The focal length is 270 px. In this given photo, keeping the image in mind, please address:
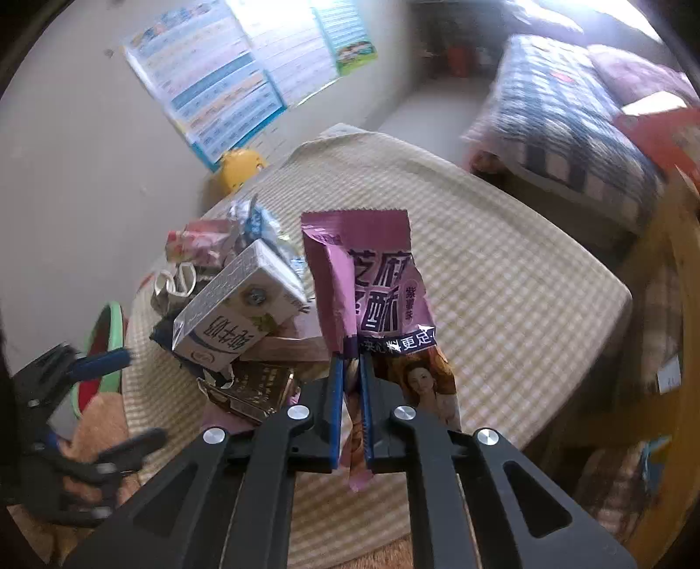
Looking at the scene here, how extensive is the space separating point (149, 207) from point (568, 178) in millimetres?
894

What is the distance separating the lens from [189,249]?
23.2 centimetres

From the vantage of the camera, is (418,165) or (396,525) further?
(418,165)

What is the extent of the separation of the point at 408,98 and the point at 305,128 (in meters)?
1.026

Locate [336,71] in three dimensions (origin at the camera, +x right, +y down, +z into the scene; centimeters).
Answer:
(-6.9, -101.8, 91.1)

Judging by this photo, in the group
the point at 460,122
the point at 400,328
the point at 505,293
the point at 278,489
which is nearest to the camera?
the point at 278,489

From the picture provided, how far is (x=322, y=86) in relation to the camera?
2.934 ft

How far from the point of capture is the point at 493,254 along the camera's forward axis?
21.6cm

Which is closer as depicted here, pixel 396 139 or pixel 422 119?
pixel 396 139

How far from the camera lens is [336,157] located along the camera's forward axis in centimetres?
37.4

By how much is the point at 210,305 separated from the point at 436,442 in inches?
6.77

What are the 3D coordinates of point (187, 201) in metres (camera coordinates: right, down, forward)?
(-0.489, -0.278, 0.659)

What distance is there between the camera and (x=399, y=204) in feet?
0.929

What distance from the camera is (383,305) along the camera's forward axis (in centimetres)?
11.9

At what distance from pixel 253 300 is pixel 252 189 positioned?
1.016 feet

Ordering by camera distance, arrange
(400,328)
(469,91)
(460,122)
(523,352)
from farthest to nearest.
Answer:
1. (469,91)
2. (460,122)
3. (523,352)
4. (400,328)

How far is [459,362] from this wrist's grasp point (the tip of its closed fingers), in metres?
0.095

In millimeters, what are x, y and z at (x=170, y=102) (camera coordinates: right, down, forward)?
(-505, -539, 476)

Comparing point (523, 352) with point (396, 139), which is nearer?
point (523, 352)

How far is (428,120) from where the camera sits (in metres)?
1.222

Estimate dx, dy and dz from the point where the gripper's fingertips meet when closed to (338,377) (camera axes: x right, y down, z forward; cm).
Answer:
(-0.6, -0.6, -3.2)

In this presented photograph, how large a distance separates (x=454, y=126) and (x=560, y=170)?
1.208 meters

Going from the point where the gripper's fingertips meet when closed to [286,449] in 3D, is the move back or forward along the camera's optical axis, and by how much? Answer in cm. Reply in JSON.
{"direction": "back", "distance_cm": 6.8}

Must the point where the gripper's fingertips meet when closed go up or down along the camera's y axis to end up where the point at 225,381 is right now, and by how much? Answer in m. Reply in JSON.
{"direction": "down", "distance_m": 0.035}

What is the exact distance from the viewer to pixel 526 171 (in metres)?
0.238

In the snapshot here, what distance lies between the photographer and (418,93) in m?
1.459

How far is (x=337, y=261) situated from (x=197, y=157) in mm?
791
